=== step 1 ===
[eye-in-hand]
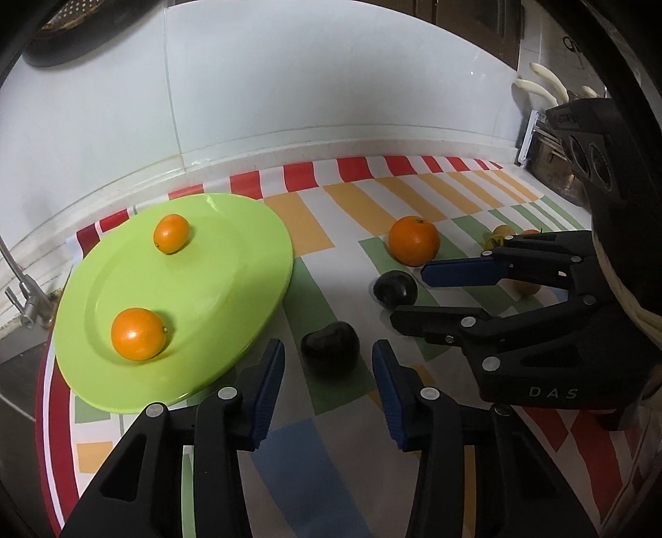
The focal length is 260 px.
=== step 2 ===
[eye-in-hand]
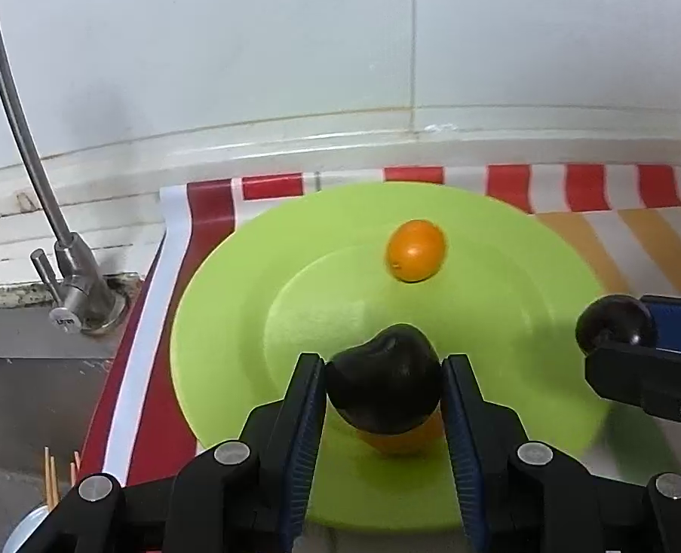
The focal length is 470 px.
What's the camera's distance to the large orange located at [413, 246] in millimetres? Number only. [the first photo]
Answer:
177
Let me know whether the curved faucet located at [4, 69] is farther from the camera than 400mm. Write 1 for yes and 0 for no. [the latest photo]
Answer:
0
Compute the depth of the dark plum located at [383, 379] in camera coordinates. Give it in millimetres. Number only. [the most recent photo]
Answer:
113
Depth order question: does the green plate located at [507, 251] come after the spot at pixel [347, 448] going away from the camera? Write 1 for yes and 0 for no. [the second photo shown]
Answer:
1
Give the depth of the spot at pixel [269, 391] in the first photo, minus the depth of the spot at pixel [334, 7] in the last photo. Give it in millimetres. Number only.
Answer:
-161
